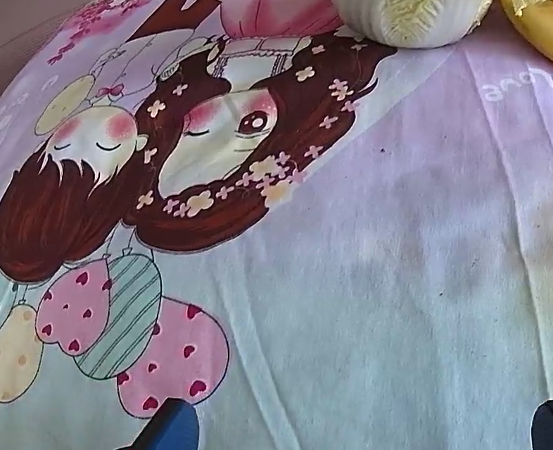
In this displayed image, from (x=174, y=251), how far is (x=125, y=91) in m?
0.165

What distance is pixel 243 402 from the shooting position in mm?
184

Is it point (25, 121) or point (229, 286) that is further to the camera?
point (25, 121)

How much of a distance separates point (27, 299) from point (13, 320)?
0.71 inches

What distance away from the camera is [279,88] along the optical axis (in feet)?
0.930

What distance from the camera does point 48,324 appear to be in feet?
0.793

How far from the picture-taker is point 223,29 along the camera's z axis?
34.2 centimetres

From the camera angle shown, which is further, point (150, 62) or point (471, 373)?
point (150, 62)

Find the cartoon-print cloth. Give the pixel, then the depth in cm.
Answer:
(364, 293), 19.4 cm

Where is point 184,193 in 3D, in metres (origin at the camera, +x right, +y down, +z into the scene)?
(-0.057, -0.020, 0.262)

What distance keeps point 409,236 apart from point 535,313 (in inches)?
2.80

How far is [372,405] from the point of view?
166mm

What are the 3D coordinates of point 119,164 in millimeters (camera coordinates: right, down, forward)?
(-114, -45, 296)

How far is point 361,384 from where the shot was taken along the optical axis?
172 mm

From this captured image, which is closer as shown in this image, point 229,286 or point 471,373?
point 471,373

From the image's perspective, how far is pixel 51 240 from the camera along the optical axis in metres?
0.276

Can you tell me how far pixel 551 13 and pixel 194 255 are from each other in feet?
0.876

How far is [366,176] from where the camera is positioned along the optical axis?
0.227 m
